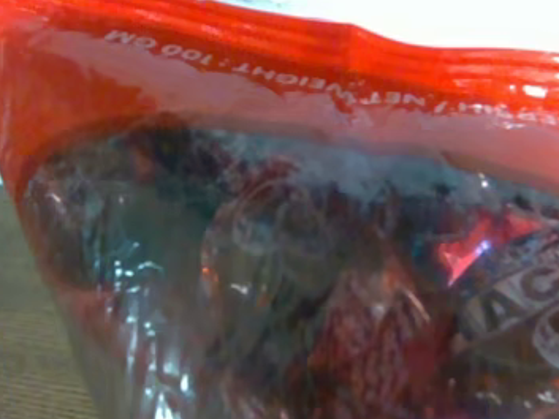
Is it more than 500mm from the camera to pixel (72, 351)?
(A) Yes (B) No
(B) No
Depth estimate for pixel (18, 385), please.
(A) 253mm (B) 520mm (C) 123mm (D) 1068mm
(A) 253mm
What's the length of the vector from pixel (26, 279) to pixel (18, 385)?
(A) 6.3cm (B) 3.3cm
(A) 6.3cm
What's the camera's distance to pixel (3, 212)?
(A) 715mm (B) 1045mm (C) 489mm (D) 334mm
(D) 334mm
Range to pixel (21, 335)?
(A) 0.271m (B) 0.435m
(A) 0.271m
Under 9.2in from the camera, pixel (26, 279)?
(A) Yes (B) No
(B) No
